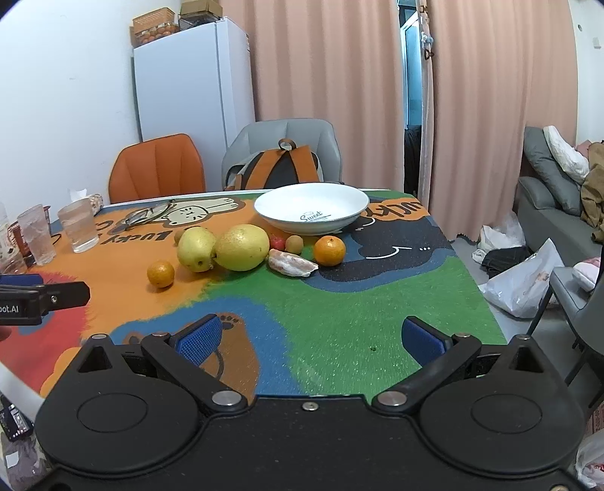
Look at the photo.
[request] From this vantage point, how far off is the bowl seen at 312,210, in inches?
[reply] About 21.1 inches from the camera.
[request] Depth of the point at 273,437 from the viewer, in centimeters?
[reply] 4.6 centimeters from the camera.
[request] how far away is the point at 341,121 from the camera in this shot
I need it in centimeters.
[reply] Somewhere near 156.9 centimeters.
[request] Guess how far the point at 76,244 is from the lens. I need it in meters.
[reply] I'd estimate 0.452 meters.
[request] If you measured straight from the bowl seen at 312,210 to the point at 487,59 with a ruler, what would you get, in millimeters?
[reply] It's about 1730 millimeters.
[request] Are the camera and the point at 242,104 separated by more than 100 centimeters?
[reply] yes
